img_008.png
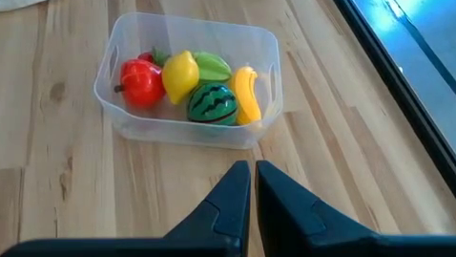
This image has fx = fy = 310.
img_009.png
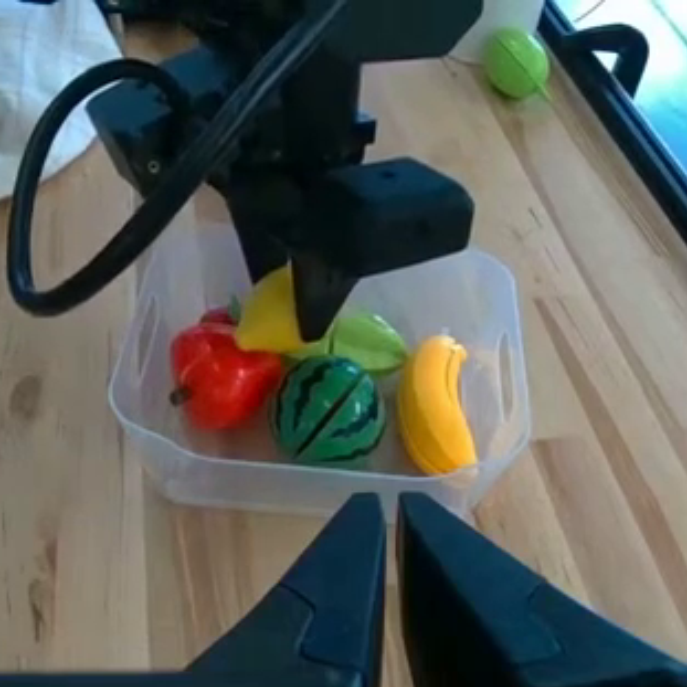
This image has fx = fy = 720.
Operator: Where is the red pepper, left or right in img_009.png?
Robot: left
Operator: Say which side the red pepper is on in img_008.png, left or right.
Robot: left
